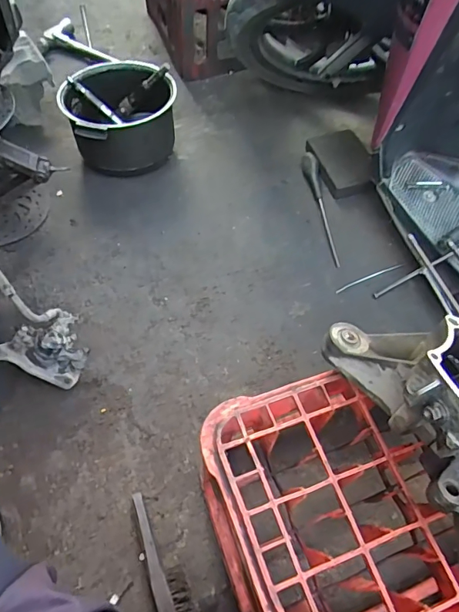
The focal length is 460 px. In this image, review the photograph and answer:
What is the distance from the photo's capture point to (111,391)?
746mm

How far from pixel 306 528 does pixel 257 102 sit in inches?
39.05

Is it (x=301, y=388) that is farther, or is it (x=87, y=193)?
(x=87, y=193)

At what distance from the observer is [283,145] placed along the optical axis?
42.85 inches

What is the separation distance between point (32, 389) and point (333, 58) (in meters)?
0.860

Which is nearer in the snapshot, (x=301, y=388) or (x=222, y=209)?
(x=301, y=388)

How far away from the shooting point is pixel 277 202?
996mm

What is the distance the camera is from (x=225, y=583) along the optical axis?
60.9cm

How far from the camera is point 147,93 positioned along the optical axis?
100.6 cm

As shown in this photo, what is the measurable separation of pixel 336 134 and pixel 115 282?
0.641 m

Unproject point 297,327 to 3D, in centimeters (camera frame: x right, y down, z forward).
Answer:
(12.5, 4.0, 83.4)

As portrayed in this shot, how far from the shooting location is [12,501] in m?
0.655

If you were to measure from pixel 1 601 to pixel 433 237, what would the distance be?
81.5cm

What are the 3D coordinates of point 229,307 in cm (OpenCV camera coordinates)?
(-0.1, 0.2, 84.6)

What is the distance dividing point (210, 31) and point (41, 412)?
999 millimetres

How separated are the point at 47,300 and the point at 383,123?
2.206 ft

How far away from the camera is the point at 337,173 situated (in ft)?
3.318

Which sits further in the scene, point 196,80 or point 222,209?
point 196,80

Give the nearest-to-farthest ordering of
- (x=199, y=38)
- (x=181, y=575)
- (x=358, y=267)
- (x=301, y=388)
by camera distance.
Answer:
1. (x=301, y=388)
2. (x=181, y=575)
3. (x=358, y=267)
4. (x=199, y=38)

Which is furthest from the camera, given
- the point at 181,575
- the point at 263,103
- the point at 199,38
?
the point at 199,38

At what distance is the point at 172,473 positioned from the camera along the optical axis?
26.88 inches

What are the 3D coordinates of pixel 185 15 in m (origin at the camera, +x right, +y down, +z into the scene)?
(-0.108, -0.708, 1.108)

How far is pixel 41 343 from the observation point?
69.5 cm
